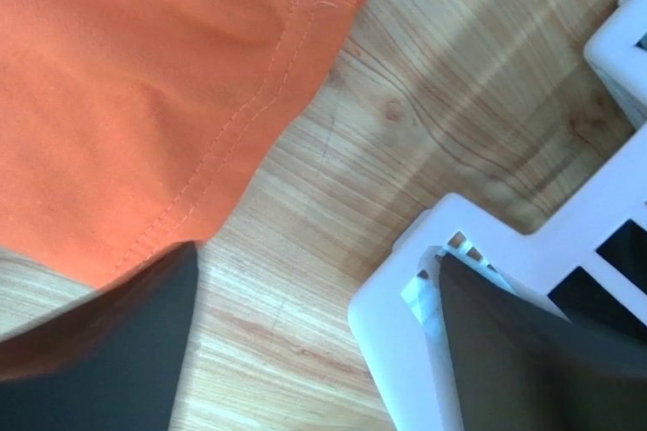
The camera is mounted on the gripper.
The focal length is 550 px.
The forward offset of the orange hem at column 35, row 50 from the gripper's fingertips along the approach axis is 4.0 cm.
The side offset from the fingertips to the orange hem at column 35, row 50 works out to 7.4 cm left.
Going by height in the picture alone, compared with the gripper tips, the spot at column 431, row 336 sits lower.
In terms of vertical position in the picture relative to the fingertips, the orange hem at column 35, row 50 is further up.
